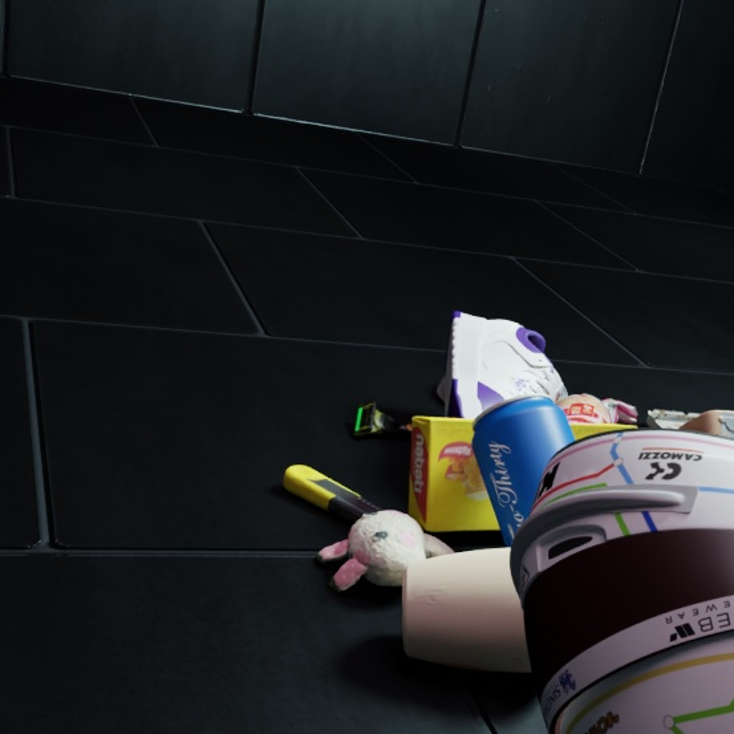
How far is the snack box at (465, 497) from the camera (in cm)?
103.6
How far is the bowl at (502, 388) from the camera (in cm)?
131.9
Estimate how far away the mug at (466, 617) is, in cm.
84.0
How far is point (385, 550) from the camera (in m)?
0.892
